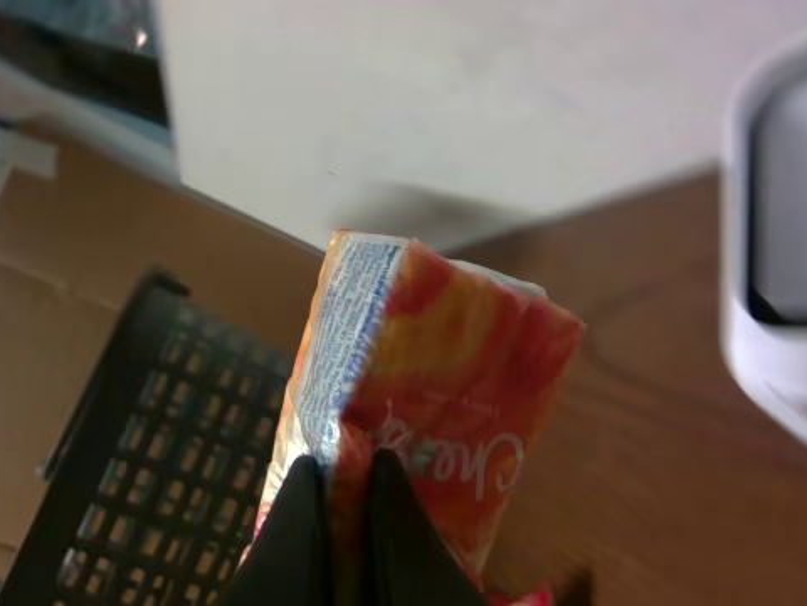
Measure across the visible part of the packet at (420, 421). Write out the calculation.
Actual span ~ 4.6 cm
Edges: (295, 370), (520, 462)
Span in pixels = sqrt((520 - 295)**2 + (462 - 370)**2) = 243 px
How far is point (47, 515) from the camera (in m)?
0.39
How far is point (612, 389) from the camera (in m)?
0.31
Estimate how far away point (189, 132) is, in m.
0.64
